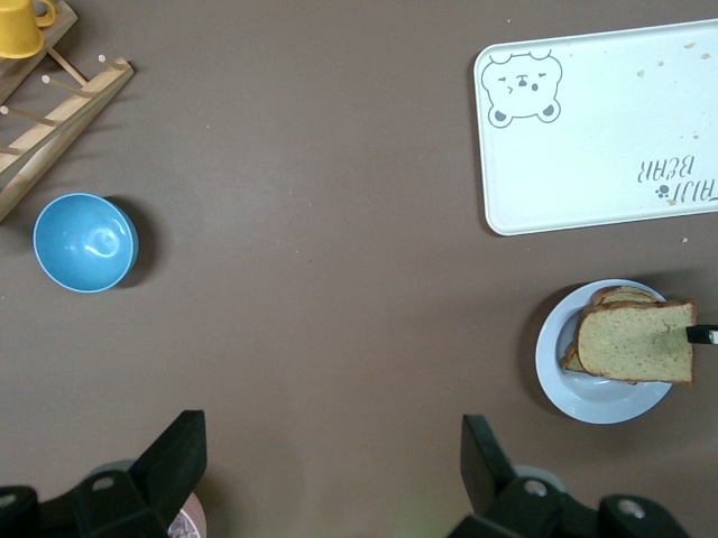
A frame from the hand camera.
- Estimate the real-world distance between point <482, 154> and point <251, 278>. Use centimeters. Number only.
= 38.4
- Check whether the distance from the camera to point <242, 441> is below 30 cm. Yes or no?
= no
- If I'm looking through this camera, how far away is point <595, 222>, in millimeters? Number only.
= 641
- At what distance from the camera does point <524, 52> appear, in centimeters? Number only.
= 60.9
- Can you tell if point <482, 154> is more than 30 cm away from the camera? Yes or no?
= yes
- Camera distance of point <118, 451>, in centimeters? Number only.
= 68.0
